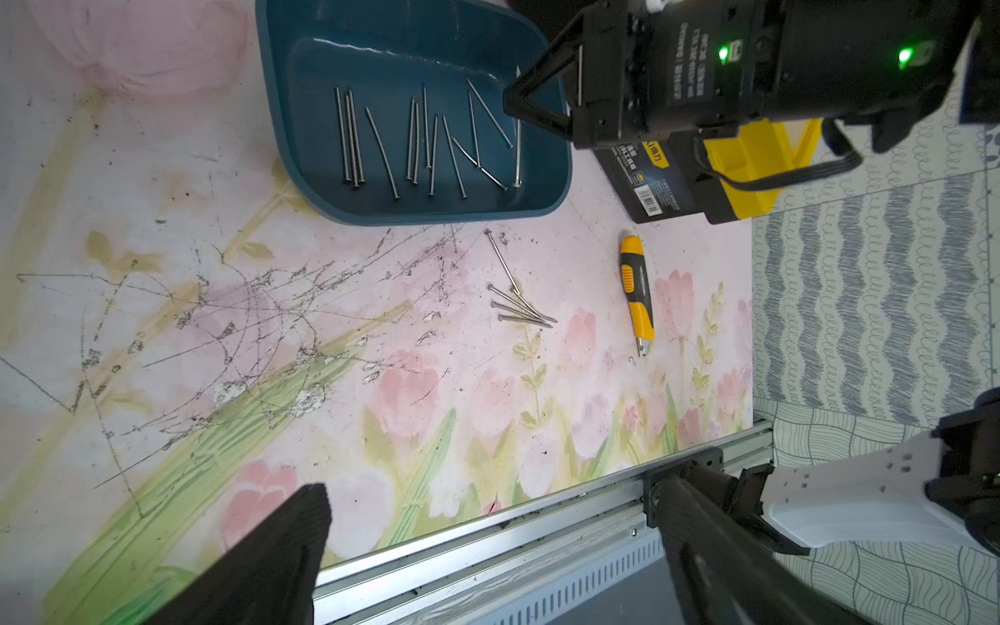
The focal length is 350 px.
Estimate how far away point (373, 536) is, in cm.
30.0
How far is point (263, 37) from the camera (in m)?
0.206
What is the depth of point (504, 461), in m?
0.371
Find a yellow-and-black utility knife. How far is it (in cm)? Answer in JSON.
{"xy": [633, 259], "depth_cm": 45.5}
